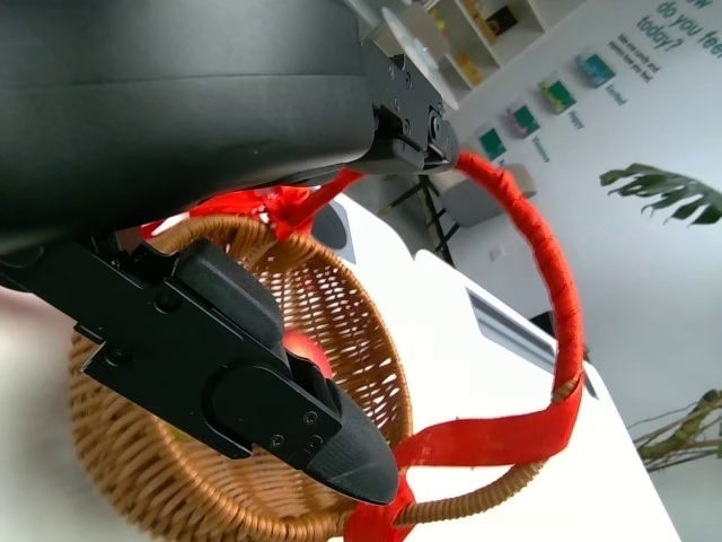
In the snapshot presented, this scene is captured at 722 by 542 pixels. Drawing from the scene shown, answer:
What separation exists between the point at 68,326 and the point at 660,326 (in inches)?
102.76

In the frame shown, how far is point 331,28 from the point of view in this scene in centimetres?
8.1

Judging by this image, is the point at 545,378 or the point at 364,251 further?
the point at 545,378

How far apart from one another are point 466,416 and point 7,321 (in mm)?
424

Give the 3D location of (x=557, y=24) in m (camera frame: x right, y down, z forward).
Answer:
(1.387, -1.797, 3.225)

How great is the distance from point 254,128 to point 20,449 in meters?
0.195

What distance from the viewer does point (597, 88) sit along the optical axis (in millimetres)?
2879

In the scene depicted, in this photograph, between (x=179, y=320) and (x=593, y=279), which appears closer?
(x=179, y=320)

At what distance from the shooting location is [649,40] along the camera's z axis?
2751 mm

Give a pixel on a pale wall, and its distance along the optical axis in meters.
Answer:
(587, 148), 2.802 meters

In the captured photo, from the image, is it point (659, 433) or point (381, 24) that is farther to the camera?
point (381, 24)

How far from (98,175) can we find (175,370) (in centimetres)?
4.6

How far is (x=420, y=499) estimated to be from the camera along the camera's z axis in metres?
0.362

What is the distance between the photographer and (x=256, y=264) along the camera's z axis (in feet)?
0.886

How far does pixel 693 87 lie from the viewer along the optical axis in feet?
8.221

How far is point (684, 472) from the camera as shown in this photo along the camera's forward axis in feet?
6.716

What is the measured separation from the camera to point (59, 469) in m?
0.189

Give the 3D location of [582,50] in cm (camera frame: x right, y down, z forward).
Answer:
(147.4, -151.1, 303.2)
